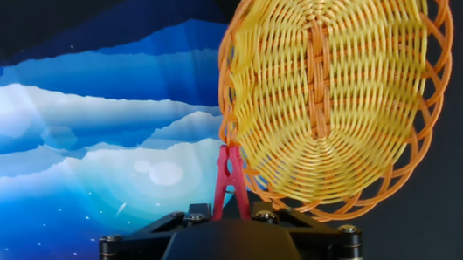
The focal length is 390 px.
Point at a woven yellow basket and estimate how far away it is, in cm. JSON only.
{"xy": [334, 77], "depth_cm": 28.5}
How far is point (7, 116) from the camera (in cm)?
29.6
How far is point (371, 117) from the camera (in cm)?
30.2
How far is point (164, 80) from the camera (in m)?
0.288
